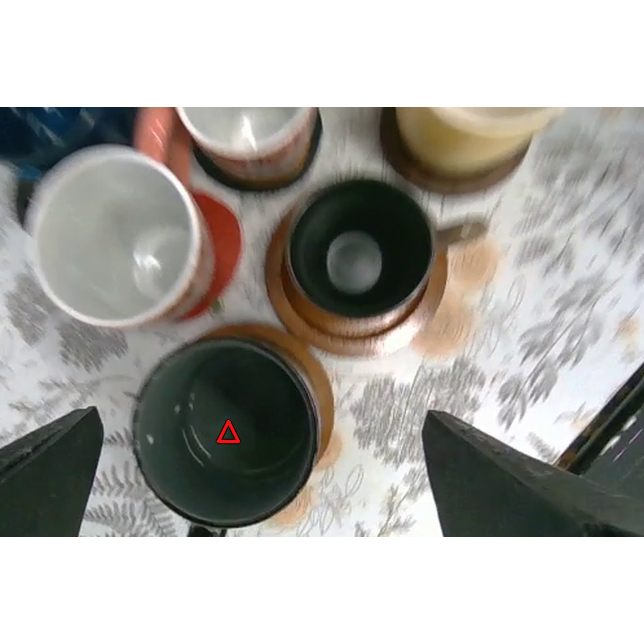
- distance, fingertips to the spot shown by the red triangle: 19 cm.
